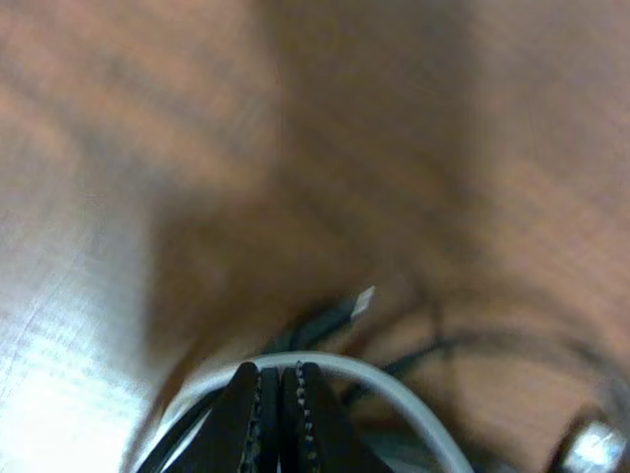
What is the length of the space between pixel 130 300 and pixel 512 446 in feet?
0.41

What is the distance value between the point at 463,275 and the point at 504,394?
4.1cm

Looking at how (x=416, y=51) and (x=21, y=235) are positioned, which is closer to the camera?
(x=21, y=235)

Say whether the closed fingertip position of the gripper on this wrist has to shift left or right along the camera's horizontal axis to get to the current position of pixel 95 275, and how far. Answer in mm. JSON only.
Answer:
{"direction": "left", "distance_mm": 48}

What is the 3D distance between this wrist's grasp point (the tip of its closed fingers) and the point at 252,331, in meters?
0.03

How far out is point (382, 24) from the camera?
12.2 centimetres

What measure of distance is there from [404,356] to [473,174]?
5.8cm

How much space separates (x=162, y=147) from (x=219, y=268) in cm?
3.5

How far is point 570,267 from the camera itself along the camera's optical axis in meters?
0.14

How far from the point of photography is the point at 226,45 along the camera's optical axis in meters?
0.11

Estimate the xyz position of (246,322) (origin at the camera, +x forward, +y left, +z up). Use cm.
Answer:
(11.6, 1.9, -2.4)

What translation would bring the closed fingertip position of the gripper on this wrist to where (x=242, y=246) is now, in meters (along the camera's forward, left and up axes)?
(0.020, 0.011, 0.031)

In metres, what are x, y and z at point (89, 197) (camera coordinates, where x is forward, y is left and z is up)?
(0.105, 0.058, 0.010)

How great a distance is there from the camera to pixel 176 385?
112 mm

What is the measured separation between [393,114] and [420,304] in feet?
0.18

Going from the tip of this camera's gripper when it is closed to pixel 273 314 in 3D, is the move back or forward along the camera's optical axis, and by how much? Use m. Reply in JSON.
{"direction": "forward", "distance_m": 0.023}

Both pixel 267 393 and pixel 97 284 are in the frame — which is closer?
pixel 267 393

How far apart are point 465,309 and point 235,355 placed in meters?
0.07

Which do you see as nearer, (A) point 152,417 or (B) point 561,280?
(A) point 152,417

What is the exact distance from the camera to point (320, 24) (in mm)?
117

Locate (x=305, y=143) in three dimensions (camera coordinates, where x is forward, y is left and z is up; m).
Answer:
(0.118, 0.003, 0.026)

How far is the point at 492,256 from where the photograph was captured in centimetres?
13.5

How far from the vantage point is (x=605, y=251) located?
14.5 cm

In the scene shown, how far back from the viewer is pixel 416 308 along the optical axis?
0.423 feet

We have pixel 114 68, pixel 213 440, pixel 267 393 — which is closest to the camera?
pixel 213 440

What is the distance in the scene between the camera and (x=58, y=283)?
4.08 inches

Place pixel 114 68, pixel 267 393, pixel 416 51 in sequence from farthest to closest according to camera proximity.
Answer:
pixel 416 51 → pixel 114 68 → pixel 267 393
